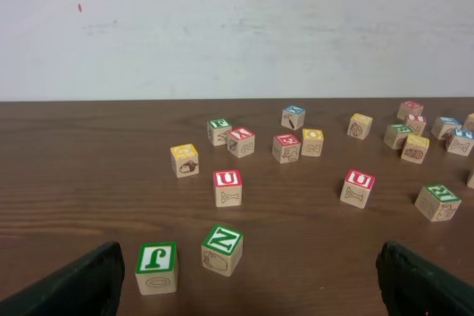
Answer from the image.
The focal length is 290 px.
Of the cube at pixel 437,203 and the block at pixel 221,248, the manipulator's fingertips sit nearer to the block.
